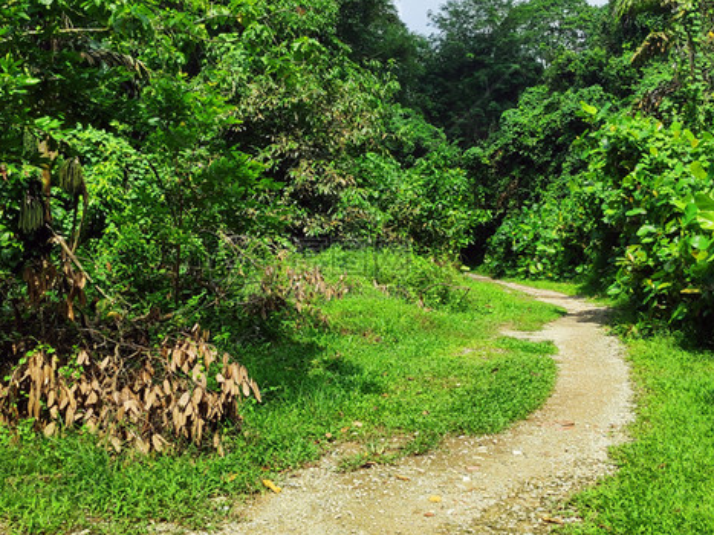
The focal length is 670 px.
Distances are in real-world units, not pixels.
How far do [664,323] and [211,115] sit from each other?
6.14m

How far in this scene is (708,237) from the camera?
259 inches

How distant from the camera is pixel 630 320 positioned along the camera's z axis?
31.7 ft

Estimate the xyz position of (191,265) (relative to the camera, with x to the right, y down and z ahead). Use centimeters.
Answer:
(-153, -2, 611)

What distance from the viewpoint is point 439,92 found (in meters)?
39.6

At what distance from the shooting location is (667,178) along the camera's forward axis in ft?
27.8

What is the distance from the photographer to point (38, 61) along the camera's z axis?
4.72m

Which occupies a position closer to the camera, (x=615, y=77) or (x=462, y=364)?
(x=462, y=364)

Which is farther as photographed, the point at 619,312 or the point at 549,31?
the point at 549,31

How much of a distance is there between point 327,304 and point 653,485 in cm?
600

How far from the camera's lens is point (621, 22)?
27.1 metres

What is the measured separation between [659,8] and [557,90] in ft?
26.9

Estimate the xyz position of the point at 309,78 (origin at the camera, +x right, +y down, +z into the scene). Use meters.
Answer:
(-0.92, -3.58, 12.77)

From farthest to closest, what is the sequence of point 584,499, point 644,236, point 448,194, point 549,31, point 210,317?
point 549,31, point 448,194, point 644,236, point 210,317, point 584,499

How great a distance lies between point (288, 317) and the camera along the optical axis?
7.83 m

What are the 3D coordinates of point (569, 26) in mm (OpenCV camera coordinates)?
(11793, -13467, 38681)

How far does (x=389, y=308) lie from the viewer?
9898 mm

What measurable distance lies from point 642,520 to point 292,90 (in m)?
11.0

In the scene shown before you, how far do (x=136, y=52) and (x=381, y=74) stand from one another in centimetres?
2344

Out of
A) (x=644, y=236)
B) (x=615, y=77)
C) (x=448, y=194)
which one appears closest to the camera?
(x=644, y=236)

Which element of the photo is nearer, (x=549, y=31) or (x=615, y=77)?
(x=615, y=77)

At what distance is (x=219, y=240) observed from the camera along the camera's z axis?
6.21 m

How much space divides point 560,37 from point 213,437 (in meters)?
40.4
